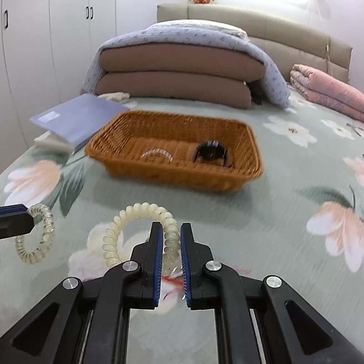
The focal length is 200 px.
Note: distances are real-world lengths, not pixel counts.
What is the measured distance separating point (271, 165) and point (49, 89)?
1415mm

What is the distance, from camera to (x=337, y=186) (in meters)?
0.348

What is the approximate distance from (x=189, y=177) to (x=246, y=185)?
0.113 m

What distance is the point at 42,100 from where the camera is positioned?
38.98 inches

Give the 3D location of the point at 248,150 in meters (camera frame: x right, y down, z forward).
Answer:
(0.118, -0.055, 0.331)

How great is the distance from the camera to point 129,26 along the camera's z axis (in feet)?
4.942

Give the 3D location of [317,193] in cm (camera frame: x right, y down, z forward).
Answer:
(27.6, 2.4, 32.9)

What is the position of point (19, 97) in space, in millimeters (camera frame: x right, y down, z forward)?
(-975, -509, 789)

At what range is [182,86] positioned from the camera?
0.647m

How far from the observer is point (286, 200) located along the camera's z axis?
0.313 metres

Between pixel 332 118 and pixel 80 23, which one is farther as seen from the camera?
pixel 80 23

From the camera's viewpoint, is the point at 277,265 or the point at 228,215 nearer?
the point at 277,265

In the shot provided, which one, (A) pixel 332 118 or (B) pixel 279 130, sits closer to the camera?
(B) pixel 279 130

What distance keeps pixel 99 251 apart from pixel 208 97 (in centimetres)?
62.5

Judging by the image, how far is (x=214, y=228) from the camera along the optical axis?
10.45 inches

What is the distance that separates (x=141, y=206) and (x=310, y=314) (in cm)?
11.7

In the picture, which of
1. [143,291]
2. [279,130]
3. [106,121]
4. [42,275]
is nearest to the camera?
[143,291]

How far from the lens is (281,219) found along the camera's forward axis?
0.280m

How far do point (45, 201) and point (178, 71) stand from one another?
61.1cm

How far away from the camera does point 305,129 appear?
58.8 centimetres

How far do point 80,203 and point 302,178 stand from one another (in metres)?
0.429

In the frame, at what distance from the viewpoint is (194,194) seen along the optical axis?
1.031 feet

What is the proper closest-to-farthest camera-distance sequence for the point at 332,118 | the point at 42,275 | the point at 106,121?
the point at 42,275, the point at 106,121, the point at 332,118
